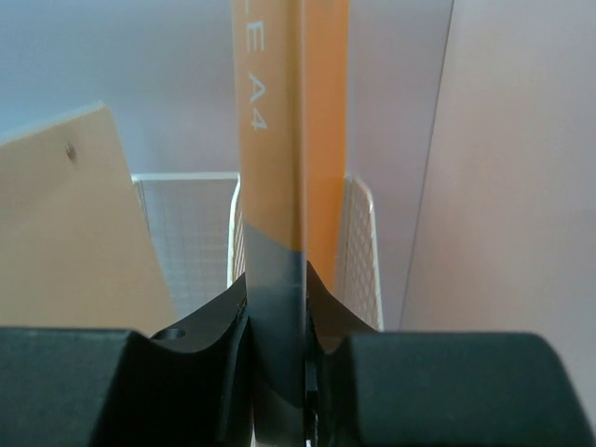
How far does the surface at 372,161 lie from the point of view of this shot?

About 31 cm

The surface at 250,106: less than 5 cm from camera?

No

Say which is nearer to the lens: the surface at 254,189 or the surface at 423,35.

The surface at 254,189

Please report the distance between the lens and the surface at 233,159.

About 31 cm

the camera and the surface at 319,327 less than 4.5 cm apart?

No

